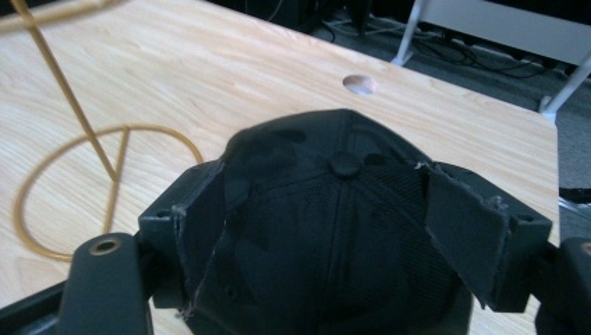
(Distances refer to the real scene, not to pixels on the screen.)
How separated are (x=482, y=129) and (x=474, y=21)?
139.8 cm

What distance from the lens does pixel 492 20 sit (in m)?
1.398

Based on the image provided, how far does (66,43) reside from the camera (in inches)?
17.65

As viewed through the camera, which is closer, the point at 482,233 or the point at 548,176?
the point at 482,233

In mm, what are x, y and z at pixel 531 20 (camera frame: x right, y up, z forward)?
(1038, 643, 1319)

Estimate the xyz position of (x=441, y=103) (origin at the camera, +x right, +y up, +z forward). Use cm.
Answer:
(19.6, 8.5, 40.5)

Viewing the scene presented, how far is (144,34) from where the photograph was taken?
48.3 cm

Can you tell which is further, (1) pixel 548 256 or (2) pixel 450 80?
(2) pixel 450 80

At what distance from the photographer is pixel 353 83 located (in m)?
0.427

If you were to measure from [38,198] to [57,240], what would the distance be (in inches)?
2.10

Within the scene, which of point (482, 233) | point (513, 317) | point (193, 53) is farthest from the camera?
point (193, 53)

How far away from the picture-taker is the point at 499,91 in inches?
60.76

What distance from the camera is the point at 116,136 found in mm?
325

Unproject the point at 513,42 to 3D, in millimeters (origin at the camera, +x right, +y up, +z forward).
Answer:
(1017, 579, 1398)

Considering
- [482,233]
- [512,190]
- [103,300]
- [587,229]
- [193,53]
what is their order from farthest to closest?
[587,229], [193,53], [512,190], [482,233], [103,300]

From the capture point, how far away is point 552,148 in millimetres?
359

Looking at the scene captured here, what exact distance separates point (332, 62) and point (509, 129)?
0.836ft

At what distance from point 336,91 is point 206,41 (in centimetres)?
23.1

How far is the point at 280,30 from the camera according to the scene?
524mm

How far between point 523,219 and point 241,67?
41.8cm

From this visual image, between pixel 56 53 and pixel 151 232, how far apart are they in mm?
505

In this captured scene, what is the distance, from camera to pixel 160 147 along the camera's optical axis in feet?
1.045
